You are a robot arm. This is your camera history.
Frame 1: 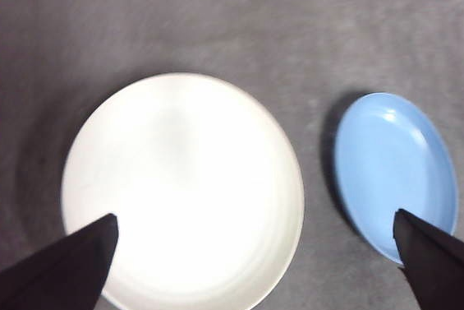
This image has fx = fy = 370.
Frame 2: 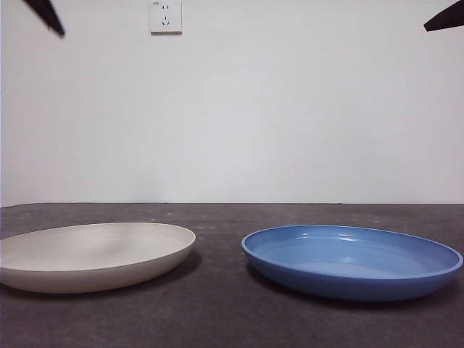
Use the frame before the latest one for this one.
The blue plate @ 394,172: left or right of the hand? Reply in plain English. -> To line up with the blue plate @ 394,172, the gripper must shift right.
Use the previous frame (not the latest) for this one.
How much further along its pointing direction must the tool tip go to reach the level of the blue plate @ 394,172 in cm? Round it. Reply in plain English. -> The fingertips would draw even with the blue plate @ 394,172 after a forward move of 31 centimeters.
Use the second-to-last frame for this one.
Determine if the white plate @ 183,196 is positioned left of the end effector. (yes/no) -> Yes.
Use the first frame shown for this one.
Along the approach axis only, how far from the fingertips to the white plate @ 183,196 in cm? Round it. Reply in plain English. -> The forward distance from the fingertips along the approach axis to the white plate @ 183,196 is 18 centimeters.
